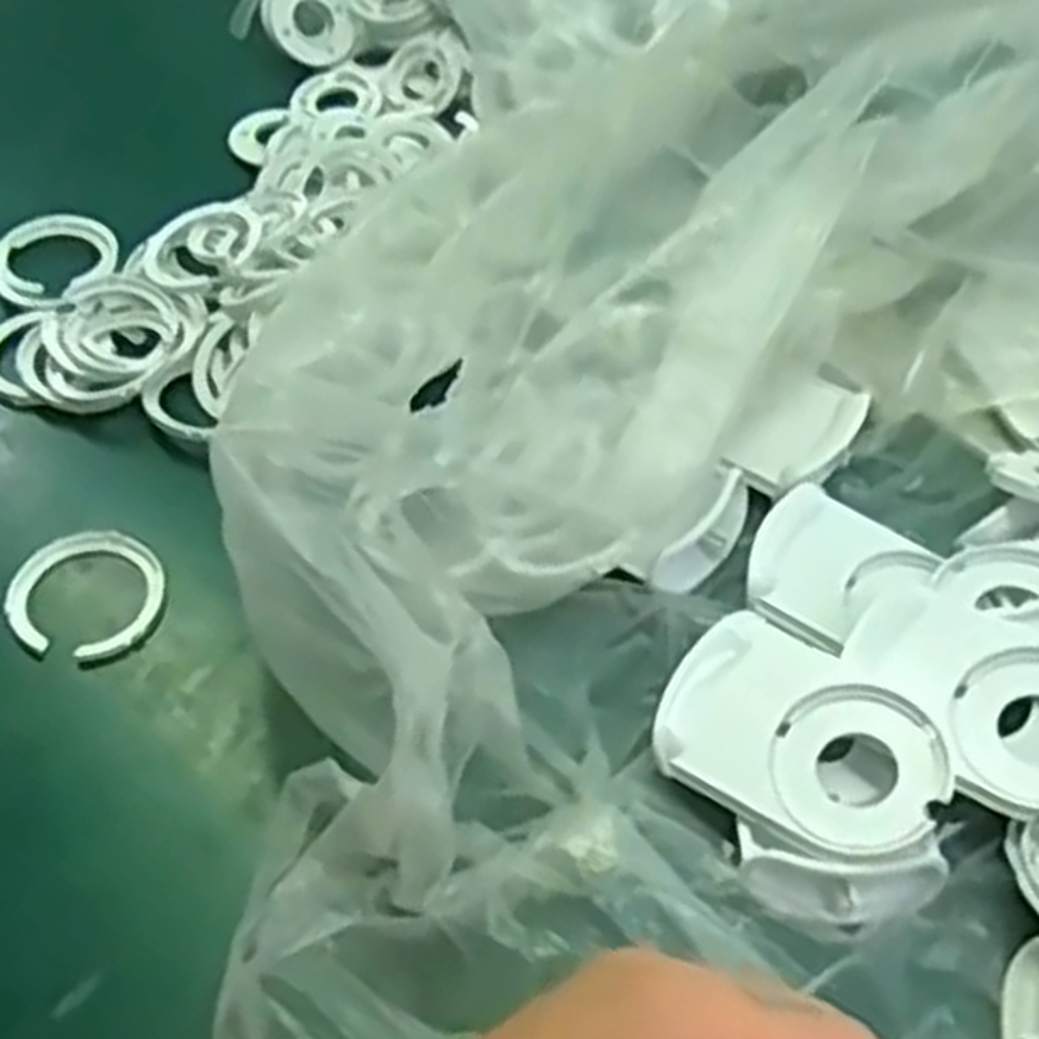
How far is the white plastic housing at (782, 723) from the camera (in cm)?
39.7
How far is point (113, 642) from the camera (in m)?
0.45
